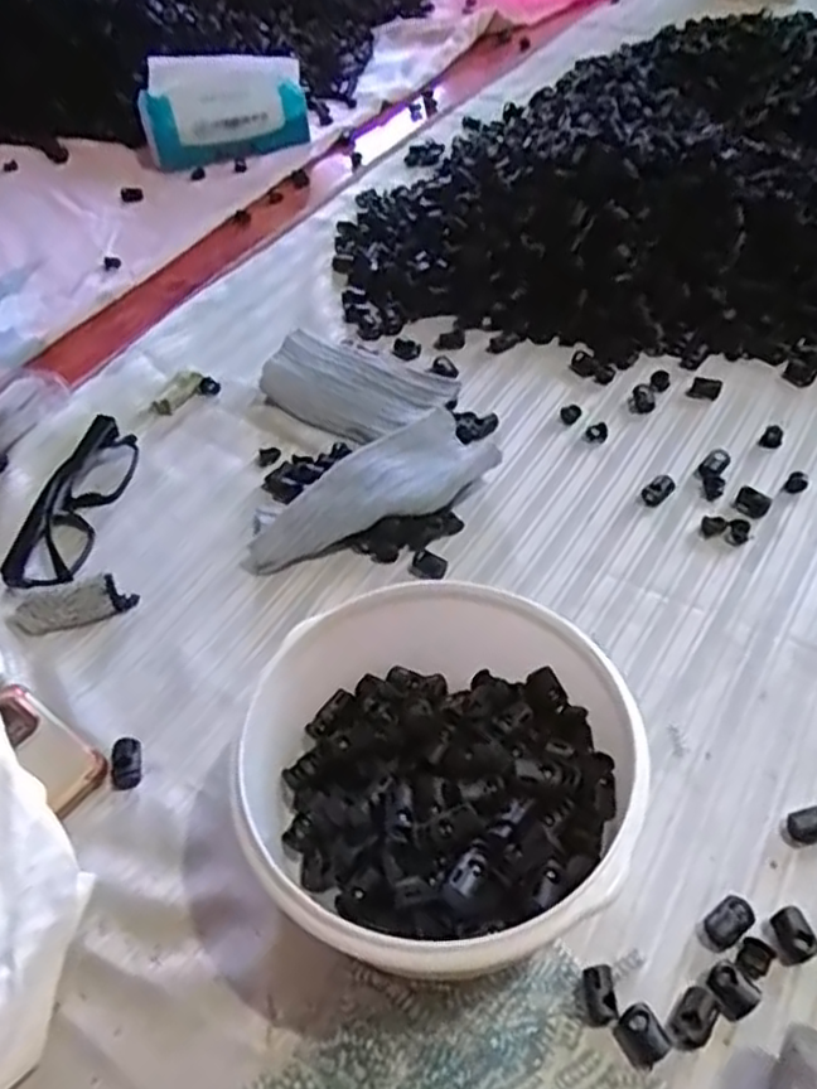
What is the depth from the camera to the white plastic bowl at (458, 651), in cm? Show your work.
Edges: (230, 781), (650, 781)
True size parallel to the image plane ≈ 18.1 cm
Size in pixels = 650 − 230 = 420 px
Focal length ≈ 840 px
Distance = focal length × true size / size in pixels = 840 × 18.1 / 420 = 36.2 cm
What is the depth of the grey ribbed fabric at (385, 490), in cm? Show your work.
Edges: (246, 567), (496, 443)
True size parallel to the image plane ≈ 16.8 cm
Size in pixels = √((496 − 246)² + (567 − 443)²) = 279 px
Distance = focal length × true size / size in pixels = 840 × 16.8 / 279 = 50.6 cm
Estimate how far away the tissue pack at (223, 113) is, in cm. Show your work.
Edges: (139, 113), (308, 113)
True size parallel to the image plane ≈ 17.0 cm
Size in pixels = 308 − 139 = 169 px
Distance = focal length × true size / size in pixels = 840 × 17.0 / 169 = 84.5 cm
